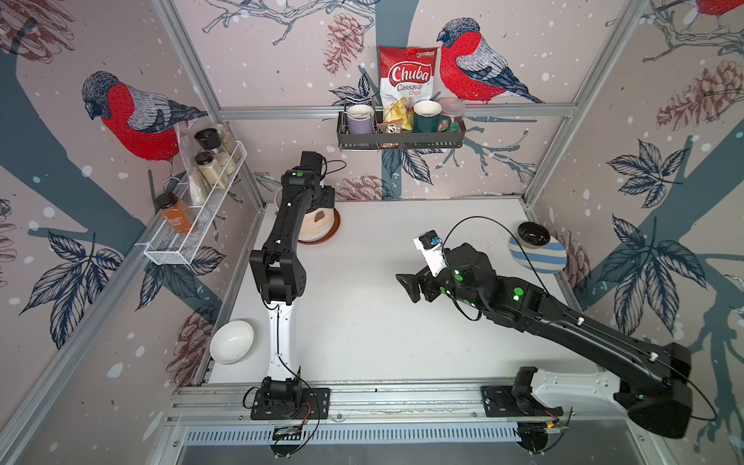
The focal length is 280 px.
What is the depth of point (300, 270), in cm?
62.8
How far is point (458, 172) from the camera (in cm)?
121.8
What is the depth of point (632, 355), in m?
0.415
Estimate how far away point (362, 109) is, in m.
0.859
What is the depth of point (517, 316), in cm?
47.5
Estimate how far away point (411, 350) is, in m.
0.838
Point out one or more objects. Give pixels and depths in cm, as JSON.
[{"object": "small black bowl", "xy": [531, 235], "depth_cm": 107.8}, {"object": "purple mug", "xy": [360, 117], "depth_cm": 81.0}, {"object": "green mug", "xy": [427, 114], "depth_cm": 80.7}, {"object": "small snack packet", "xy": [389, 127], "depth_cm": 86.0}, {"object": "pink lidded glass jar", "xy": [453, 107], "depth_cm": 86.2}]
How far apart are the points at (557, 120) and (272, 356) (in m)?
1.183
